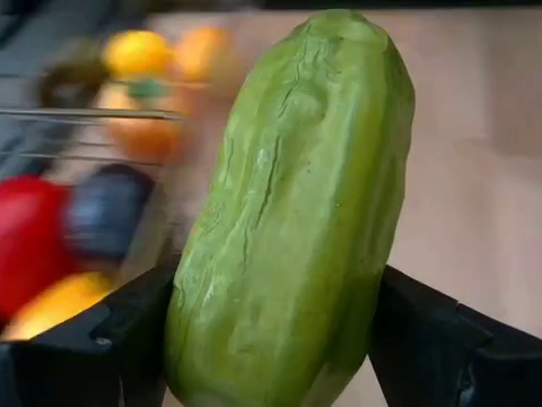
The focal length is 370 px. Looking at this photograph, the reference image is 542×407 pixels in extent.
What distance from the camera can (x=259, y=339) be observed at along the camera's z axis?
0.076 m

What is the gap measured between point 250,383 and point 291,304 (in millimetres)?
18

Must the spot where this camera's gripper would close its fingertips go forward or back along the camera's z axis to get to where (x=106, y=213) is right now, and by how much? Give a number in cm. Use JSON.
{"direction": "forward", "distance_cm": 7.4}

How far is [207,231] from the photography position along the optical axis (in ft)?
0.278

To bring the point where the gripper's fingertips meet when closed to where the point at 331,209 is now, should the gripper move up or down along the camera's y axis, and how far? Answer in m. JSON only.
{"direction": "up", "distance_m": 0.019}

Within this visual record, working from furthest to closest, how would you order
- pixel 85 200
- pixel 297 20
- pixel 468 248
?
pixel 297 20 → pixel 468 248 → pixel 85 200

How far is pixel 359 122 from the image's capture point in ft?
0.275

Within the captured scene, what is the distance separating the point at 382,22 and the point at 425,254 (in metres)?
0.274

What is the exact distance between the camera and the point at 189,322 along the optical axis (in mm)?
78

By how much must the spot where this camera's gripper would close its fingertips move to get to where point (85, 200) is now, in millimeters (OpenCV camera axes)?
(-101, -22, 79)

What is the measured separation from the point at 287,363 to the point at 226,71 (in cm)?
30.7

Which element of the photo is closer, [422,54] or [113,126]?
[113,126]

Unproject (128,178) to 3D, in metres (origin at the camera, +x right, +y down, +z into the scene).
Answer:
(-0.079, -0.014, 0.196)

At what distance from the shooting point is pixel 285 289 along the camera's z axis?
76 millimetres

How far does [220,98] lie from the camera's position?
0.359 m

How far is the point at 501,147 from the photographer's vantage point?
298mm

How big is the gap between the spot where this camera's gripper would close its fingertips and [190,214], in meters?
0.195

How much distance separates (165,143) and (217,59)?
0.096 meters

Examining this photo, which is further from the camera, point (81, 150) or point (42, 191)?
point (81, 150)

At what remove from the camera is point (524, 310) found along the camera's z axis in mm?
230

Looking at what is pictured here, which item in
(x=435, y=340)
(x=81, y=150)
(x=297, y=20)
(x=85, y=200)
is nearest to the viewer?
(x=435, y=340)

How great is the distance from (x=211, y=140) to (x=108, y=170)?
147 millimetres

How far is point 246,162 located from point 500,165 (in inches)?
10.67

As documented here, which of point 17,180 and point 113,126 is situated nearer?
point 17,180

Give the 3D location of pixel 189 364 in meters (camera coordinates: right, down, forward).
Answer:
(-0.018, 0.034, 0.076)

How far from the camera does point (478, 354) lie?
5.9 centimetres

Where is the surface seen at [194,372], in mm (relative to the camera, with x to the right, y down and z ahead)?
(-16, 36, 76)
